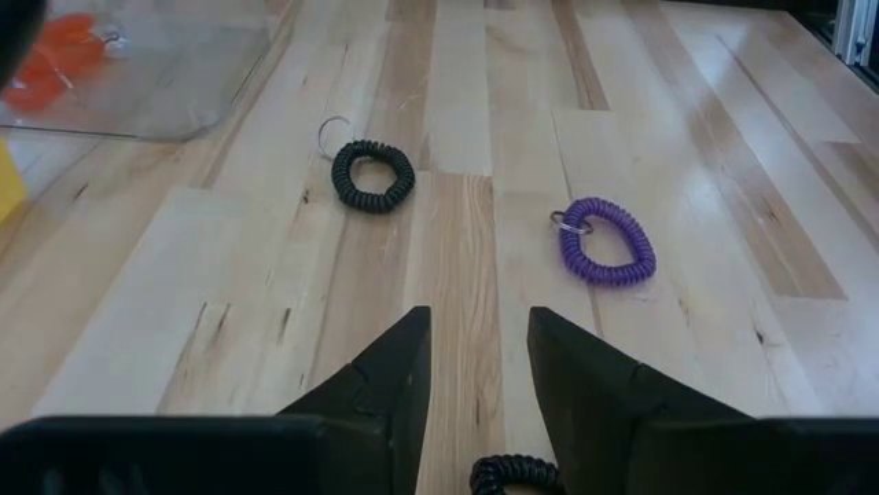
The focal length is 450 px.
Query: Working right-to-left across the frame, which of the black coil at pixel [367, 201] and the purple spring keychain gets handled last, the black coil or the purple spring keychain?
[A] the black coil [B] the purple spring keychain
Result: [A]
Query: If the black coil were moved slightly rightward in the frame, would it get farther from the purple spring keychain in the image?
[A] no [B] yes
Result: [A]
